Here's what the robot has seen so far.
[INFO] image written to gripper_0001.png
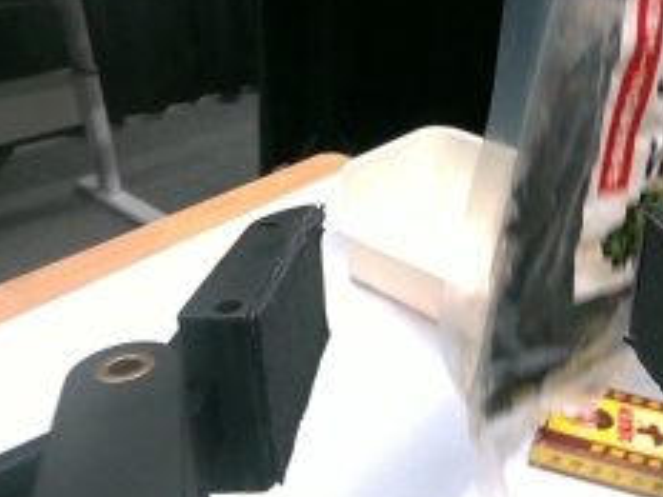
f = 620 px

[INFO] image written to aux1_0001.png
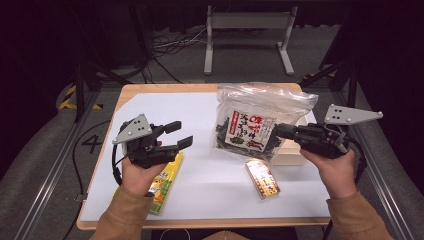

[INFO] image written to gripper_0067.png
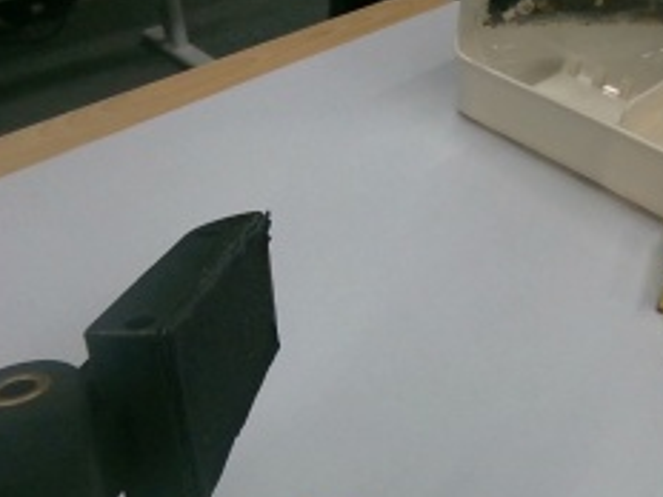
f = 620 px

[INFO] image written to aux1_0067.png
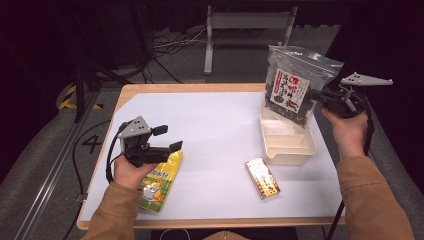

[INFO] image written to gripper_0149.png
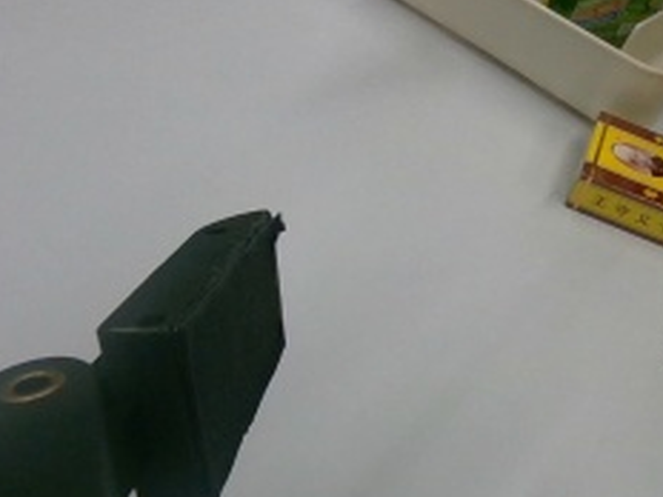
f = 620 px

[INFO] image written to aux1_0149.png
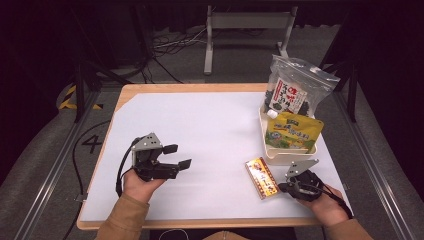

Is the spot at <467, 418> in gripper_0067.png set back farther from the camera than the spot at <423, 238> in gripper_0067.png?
no

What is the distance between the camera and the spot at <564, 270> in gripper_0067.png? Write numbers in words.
thirty-four centimetres

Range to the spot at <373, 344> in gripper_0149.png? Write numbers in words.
twenty-four centimetres

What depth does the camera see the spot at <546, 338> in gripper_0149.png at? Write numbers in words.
twenty-five centimetres

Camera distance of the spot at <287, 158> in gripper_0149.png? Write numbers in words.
thirty-one centimetres

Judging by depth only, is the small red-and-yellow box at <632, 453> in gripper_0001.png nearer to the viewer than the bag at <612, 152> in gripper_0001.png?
no

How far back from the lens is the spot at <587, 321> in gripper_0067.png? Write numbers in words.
thirty-one centimetres

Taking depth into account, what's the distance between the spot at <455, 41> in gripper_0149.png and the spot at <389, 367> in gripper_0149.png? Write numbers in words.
twenty-five centimetres

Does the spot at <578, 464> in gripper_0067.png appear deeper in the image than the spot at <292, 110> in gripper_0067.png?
no

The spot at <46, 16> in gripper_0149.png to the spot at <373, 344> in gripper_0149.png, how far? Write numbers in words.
twenty-six centimetres

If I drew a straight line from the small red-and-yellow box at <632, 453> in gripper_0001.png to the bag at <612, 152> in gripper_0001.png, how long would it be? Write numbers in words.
twenty-two centimetres

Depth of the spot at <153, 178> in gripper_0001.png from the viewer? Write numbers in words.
two hundred twelve centimetres

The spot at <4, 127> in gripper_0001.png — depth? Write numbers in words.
one hundred seventy-six centimetres

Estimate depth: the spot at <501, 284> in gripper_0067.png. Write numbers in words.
thirty-four centimetres

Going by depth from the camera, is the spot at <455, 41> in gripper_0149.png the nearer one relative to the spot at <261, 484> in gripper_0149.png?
no

